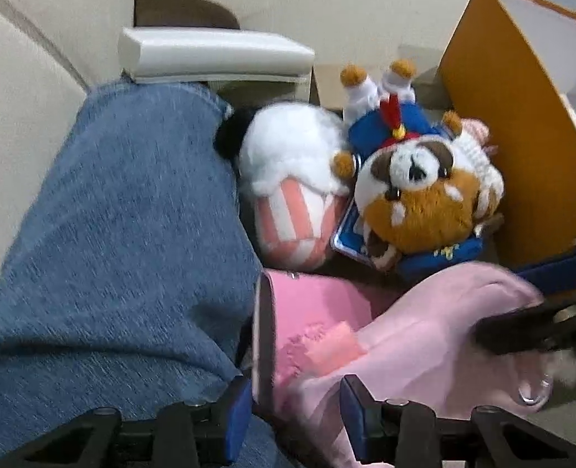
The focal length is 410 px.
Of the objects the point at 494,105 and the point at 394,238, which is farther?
the point at 494,105

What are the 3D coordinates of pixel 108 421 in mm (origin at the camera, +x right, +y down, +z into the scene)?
(-42, 42, 81)

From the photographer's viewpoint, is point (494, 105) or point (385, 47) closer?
point (494, 105)

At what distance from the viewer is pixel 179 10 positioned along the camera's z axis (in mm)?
407

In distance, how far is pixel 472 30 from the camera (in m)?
0.301

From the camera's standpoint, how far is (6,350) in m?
0.125

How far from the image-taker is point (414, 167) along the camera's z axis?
0.641 ft

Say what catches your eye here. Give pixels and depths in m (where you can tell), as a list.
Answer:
- pink fabric pouch (413, 337)
- blue denim (112, 261): 0.169 m
- orange box (507, 100): 0.266 m

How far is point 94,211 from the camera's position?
18.9cm

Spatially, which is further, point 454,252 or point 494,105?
point 494,105

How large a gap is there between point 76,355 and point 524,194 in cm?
28.1

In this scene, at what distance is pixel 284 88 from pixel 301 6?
0.573 feet

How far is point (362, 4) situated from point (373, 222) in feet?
1.216

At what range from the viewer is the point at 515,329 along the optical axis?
131 millimetres

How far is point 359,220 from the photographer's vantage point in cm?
23.8

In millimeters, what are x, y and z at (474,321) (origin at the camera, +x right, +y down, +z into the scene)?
(77, 35, 155)

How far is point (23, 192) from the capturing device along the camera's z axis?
24.5 centimetres

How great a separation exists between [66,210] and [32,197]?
0.300 feet
